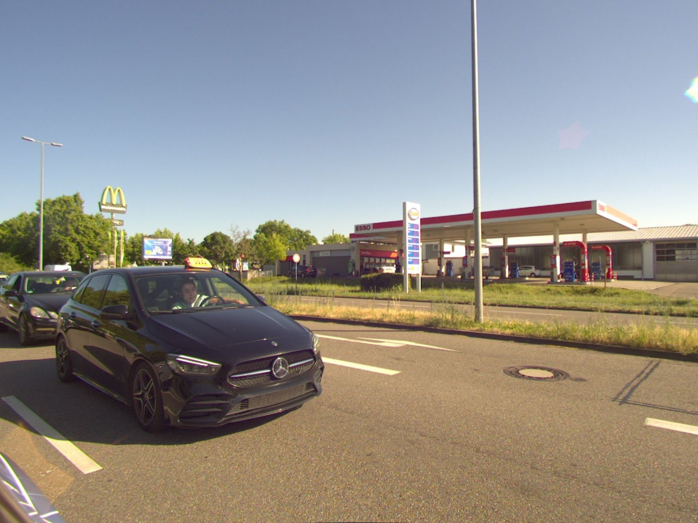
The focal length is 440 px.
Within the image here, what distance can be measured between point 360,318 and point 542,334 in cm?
455

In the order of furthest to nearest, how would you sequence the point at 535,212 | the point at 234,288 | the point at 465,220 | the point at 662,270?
1. the point at 662,270
2. the point at 465,220
3. the point at 535,212
4. the point at 234,288

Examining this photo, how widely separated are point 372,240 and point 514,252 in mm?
16249

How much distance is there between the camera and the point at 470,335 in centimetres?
912

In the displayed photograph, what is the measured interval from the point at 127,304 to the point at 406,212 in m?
26.9

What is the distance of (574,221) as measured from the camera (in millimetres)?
34518

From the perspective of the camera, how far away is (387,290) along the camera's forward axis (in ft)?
105

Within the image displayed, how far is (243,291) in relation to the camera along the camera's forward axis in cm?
556

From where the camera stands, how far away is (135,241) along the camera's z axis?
7720cm

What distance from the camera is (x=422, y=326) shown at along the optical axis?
10.1 meters

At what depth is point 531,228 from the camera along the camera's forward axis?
40502 mm

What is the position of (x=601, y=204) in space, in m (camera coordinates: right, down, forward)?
(18.32, -4.01, 31.09)

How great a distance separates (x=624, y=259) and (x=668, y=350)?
49898 mm

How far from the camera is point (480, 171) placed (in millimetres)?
9801

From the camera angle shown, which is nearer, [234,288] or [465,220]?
[234,288]

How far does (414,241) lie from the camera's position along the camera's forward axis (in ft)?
104

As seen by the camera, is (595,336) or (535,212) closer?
(595,336)

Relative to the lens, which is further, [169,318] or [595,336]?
[595,336]

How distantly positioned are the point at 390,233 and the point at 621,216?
20809mm

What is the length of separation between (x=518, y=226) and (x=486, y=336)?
33470 millimetres

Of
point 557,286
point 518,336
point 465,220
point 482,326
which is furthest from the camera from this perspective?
point 465,220

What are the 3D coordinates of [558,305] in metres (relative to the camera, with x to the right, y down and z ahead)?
(9.86, 2.00, 20.27)

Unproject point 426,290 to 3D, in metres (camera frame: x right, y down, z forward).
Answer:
(6.35, 2.26, 35.28)
